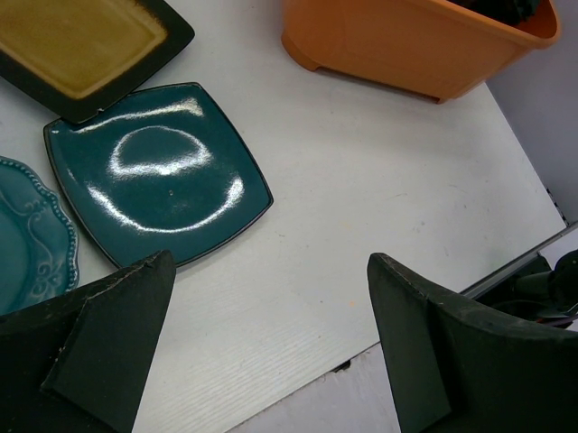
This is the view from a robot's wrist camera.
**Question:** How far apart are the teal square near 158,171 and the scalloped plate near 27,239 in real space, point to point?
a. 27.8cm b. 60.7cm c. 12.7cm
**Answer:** c. 12.7cm

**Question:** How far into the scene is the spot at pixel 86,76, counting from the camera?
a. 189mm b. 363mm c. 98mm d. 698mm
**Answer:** b. 363mm

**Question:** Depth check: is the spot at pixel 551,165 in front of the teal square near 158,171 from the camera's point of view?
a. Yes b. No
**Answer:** b. No

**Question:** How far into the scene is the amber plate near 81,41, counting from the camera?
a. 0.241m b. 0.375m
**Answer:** b. 0.375m

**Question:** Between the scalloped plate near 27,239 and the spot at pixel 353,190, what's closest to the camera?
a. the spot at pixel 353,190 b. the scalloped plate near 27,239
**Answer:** b. the scalloped plate near 27,239

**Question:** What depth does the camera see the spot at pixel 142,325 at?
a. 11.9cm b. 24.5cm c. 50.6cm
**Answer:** a. 11.9cm

